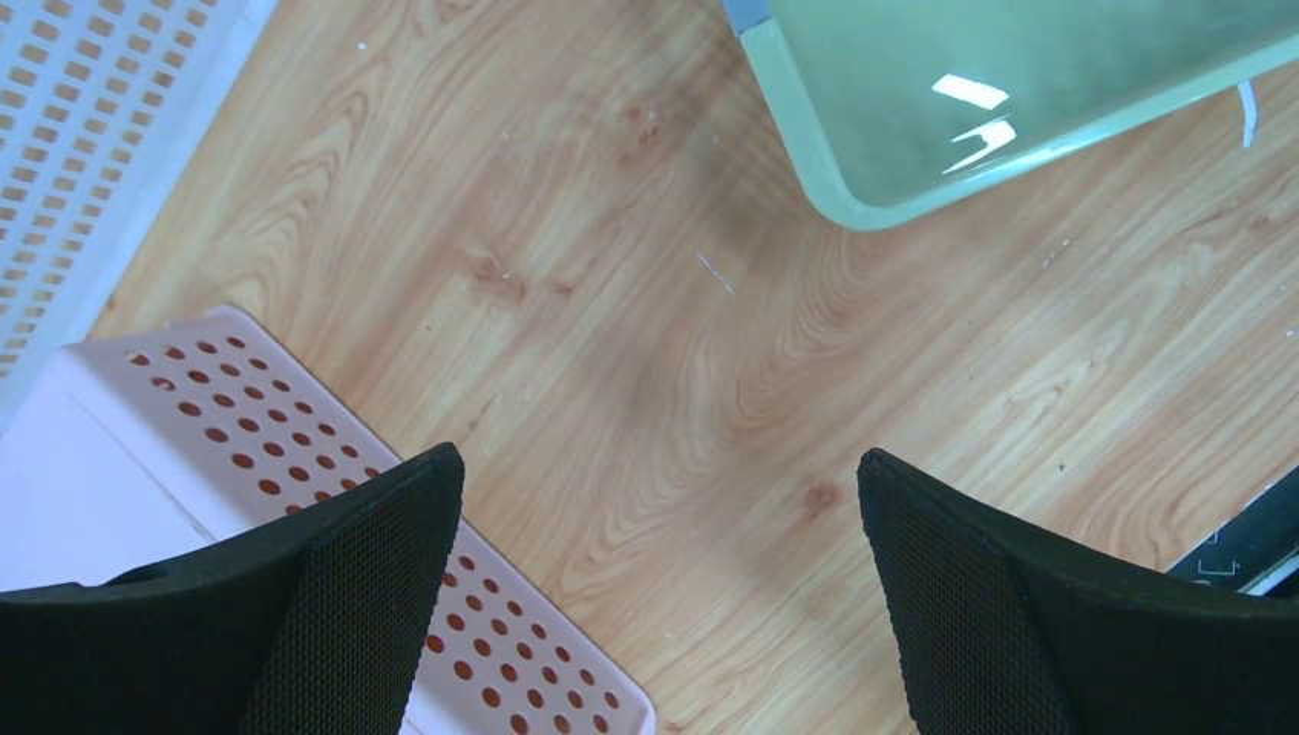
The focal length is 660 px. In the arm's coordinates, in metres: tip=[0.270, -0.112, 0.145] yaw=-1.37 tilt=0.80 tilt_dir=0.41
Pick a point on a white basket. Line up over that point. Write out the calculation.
White basket: at (178, 437)
Going straight down, the gripper lands at: (727, 388)
Offset right in the image ≈ -0.196 m
Offset up in the image ≈ -0.017 m
Image right, in the arm's axes = (cos(yaw), sin(yaw)) = (cos(-1.37), sin(-1.37)) = (0.199, -0.980)
Image up, in the arm's axes = (-sin(yaw), cos(yaw)) = (0.980, 0.199)
Move = offset right · image right + offset up · image up = -0.196 · (0.199, -0.980) + (-0.017) · (0.980, 0.199) = (-0.056, 0.189) m
Goal = tip + move = (0.270, -0.112) + (-0.056, 0.189) = (0.214, 0.077) m
Length of the move = √((-0.056)² + 0.189²) = 0.197 m
Lined up before moving (within 0.02 m)? 0.197 ≥ 0.02, so no
